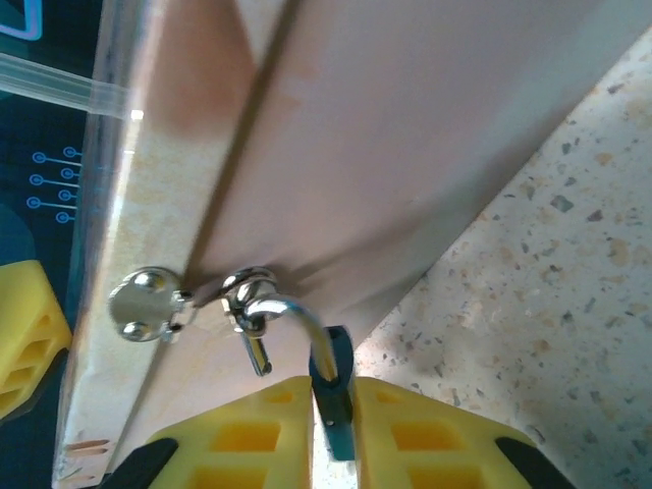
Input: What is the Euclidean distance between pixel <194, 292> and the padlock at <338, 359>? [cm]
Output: 3.7 cm
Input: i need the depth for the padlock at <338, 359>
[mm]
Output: 96 mm
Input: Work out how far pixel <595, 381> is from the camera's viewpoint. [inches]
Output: 3.2 in
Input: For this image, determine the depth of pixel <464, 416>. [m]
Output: 0.071 m
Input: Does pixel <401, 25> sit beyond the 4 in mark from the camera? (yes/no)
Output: No
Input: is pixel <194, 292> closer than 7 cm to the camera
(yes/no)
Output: No
